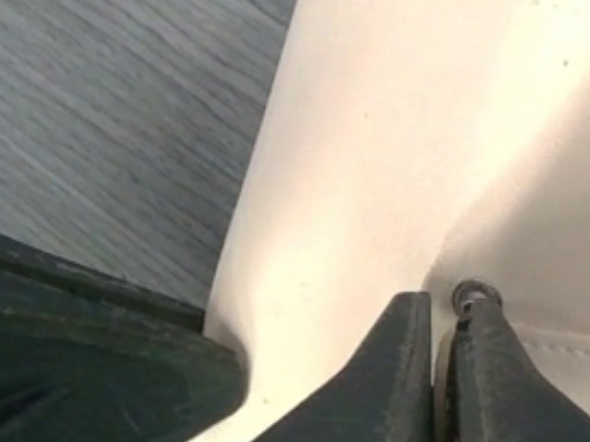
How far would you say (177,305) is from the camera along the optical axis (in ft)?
0.60

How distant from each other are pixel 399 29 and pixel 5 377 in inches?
3.17

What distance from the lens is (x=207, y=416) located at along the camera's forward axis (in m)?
0.18

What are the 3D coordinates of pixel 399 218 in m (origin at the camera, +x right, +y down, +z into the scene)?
(0.018, 0.000, 0.157)

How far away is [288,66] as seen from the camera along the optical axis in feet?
0.55

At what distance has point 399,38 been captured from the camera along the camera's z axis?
0.509 feet

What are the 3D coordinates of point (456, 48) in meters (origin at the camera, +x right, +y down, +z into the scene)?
(0.026, -0.028, 0.150)

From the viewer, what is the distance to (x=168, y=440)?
0.17 m

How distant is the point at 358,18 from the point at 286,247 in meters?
0.04

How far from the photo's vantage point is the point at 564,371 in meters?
0.14

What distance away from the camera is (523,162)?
0.14 metres

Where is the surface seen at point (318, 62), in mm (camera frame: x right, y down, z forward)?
(5, -27, 164)

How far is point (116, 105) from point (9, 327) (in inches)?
2.88

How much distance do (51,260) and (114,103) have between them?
4.9 cm

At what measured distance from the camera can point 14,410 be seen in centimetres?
14.9

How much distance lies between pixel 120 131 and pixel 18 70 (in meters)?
0.03

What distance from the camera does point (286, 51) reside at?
0.17 metres
